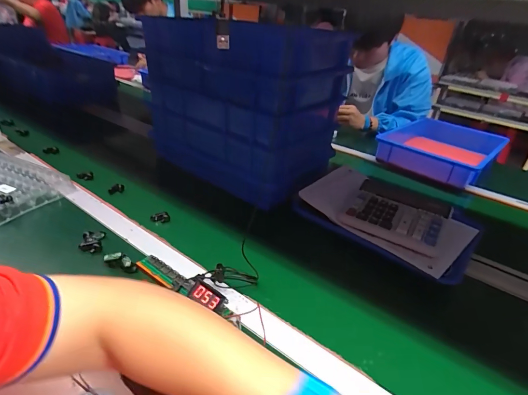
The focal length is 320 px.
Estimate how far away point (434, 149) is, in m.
0.98
